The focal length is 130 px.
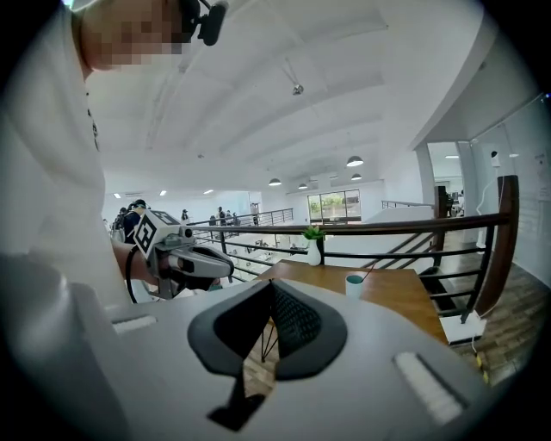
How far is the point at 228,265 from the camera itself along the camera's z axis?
0.614 feet

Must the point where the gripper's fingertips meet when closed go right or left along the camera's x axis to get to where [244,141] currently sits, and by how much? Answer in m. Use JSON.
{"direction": "left", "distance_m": 1.011}

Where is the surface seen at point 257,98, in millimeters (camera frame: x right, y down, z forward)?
(-346, -2746, 2412)

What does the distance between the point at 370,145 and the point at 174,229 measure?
674.6 centimetres

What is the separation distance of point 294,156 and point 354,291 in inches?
231.28

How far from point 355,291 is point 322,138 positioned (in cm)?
514.3

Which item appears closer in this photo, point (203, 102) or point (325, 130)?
point (203, 102)

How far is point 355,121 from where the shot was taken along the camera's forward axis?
3181 millimetres

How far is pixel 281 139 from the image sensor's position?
4334 mm

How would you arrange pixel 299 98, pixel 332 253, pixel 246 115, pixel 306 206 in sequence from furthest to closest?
pixel 306 206
pixel 246 115
pixel 299 98
pixel 332 253

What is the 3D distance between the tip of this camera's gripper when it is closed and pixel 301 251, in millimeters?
1091

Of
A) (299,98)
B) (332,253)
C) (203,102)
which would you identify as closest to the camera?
(332,253)

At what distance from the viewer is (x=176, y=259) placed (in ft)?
0.55

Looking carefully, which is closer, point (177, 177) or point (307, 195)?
point (177, 177)

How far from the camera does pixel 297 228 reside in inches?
44.75

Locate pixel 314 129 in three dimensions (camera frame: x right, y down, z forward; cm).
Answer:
(139.5, -288.6, 375.5)

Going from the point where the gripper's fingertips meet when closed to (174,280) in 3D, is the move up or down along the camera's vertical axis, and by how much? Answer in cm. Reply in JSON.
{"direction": "down", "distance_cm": 5.7}

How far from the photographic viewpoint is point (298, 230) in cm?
112.6

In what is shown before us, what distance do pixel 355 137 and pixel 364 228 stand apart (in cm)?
504.5

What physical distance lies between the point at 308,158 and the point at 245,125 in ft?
11.01

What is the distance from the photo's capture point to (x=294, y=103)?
2657 millimetres

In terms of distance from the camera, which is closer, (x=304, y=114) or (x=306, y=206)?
(x=304, y=114)

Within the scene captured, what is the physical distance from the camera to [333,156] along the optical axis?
5.39m

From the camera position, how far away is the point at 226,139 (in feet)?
12.78

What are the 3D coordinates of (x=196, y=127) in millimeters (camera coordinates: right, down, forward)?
(-2183, -2542, 3001)

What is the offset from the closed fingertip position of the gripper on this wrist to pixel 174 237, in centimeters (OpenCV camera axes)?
(-16.2, -1.7, 8.4)

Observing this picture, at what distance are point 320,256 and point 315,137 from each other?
183.37 inches
